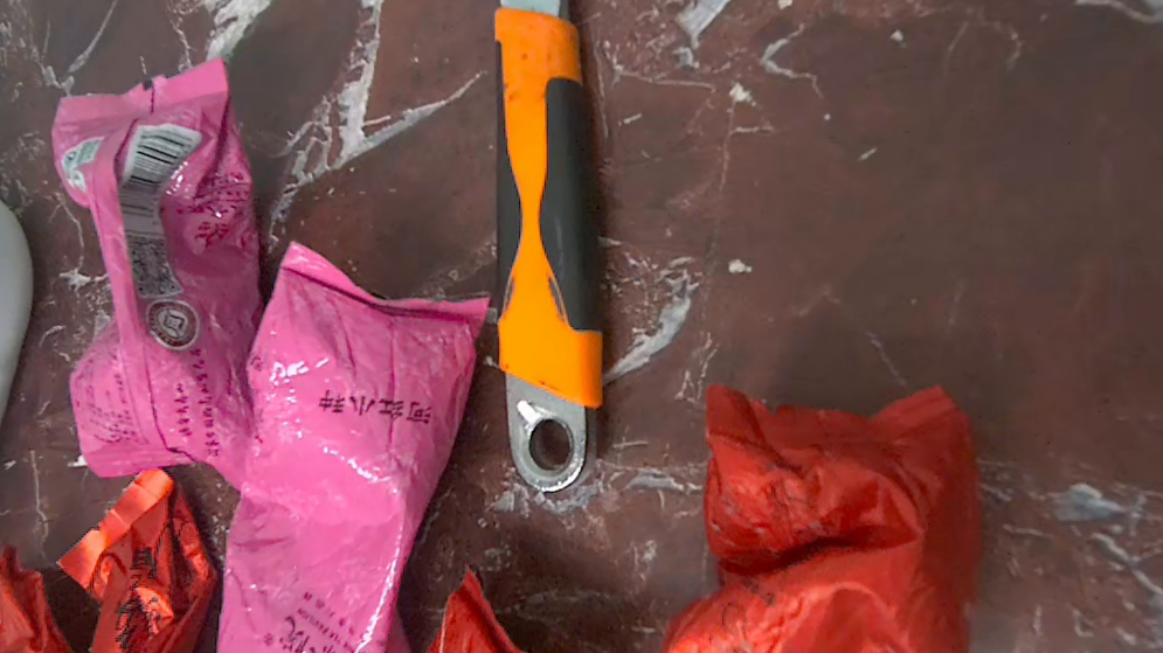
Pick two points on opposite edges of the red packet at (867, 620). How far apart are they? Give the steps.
True size ≈ 4.6 cm
Opposite edges: (716, 592), (967, 640)
Apparent size = √((967 - 716)² + (640 - 592)²) = 256 px
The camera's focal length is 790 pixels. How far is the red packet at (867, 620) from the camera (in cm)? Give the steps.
Depth = focal length × true size / apparent size = 790 × 4.6 / 256 = 14.2 cm
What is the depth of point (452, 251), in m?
0.232
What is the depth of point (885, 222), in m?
0.178
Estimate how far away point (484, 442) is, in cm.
22.3
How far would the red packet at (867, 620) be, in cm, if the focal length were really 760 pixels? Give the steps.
Depth = focal length × true size / apparent size = 760 × 4.6 / 256 = 13.7 cm
